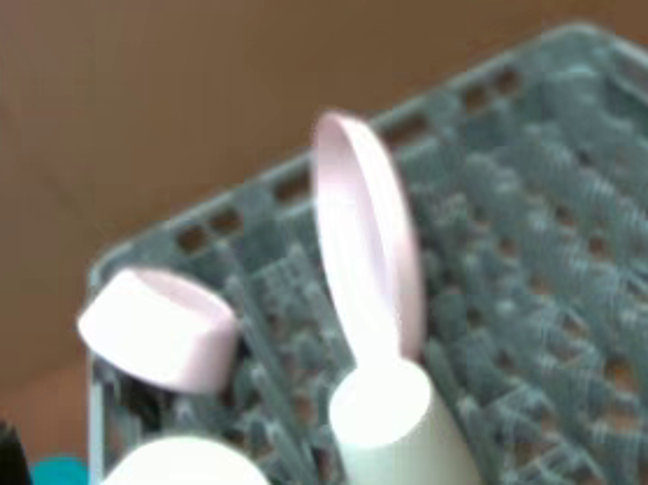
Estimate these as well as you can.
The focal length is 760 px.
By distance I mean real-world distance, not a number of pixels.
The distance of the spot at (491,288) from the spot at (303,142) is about 223 mm.
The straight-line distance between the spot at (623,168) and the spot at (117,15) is 424 mm.
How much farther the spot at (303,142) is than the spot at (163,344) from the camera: 149 mm.
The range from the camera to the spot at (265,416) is 555 mm.
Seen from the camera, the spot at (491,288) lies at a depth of 573 mm.
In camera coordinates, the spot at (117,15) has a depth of 589 mm.
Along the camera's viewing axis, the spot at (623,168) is 600 mm out.
